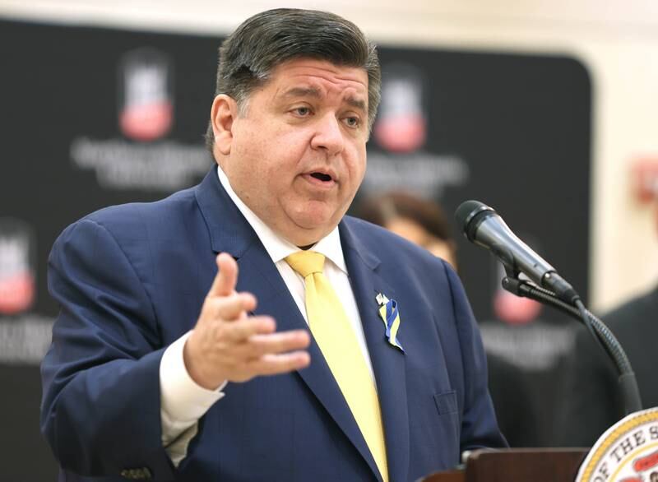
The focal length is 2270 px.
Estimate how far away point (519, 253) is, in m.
4.48
